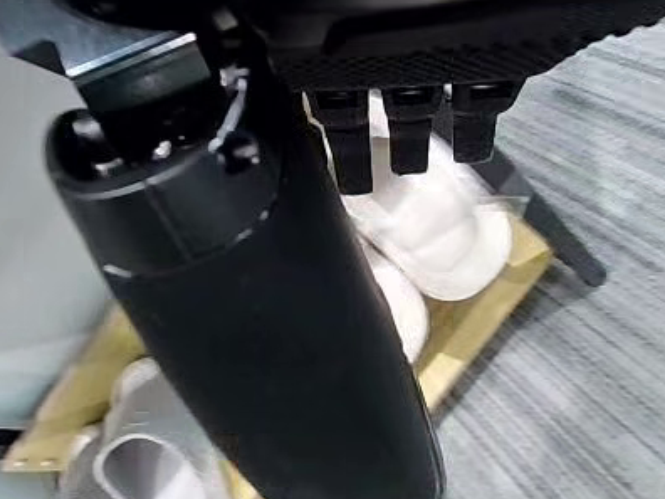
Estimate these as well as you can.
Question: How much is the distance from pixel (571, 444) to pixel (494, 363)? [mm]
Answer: Roughly 121 mm.

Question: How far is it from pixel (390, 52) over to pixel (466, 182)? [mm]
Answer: Roughly 344 mm.

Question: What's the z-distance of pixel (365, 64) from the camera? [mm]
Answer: Roughly 63 mm.

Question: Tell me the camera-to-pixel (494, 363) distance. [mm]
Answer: Roughly 663 mm.

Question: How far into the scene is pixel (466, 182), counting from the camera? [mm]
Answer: Roughly 389 mm.

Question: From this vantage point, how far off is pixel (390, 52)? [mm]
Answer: Roughly 60 mm.

